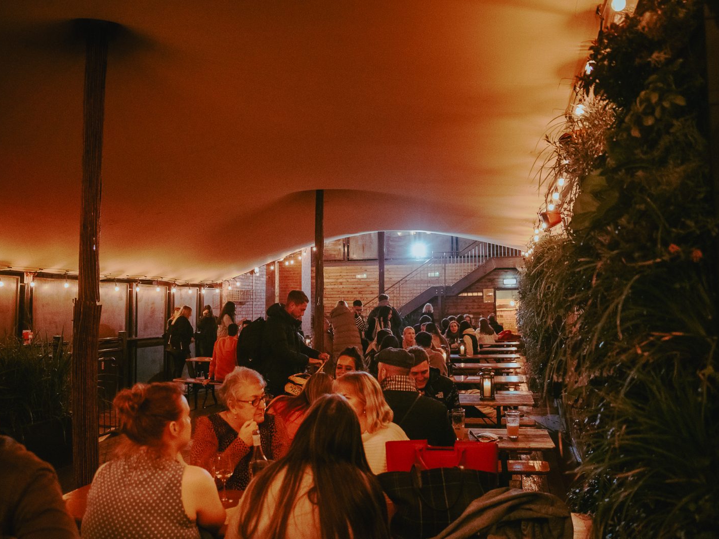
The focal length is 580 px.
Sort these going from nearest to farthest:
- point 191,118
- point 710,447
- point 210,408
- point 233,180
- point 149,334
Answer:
point 710,447 < point 191,118 < point 233,180 < point 210,408 < point 149,334

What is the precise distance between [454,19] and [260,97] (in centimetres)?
193

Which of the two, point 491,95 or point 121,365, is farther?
point 121,365

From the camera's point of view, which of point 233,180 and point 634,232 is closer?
point 634,232

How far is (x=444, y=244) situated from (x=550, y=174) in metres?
18.3

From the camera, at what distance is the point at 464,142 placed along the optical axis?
227 inches

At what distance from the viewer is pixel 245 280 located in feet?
56.0

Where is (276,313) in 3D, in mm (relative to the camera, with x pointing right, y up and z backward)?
(-892, -472, -6210)

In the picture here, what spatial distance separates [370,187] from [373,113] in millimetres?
2838

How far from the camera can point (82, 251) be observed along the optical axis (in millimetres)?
3791

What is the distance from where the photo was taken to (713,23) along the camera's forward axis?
5.43 ft

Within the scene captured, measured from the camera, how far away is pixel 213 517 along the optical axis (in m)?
2.03

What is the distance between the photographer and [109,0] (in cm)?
338

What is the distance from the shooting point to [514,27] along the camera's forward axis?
356cm

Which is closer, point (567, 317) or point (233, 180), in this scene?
point (567, 317)

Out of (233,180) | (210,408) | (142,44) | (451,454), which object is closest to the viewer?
(451,454)

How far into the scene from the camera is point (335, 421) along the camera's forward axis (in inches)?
80.8

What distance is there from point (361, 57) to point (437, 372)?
3120mm

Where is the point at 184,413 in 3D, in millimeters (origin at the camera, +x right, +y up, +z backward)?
(-684, -562, -2264)

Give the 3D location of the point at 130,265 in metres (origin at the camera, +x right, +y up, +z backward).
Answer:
(-4.19, 0.08, -10.58)

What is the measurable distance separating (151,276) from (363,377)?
9780 mm

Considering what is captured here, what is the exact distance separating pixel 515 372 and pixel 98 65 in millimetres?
8872

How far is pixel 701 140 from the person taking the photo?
1.66 metres
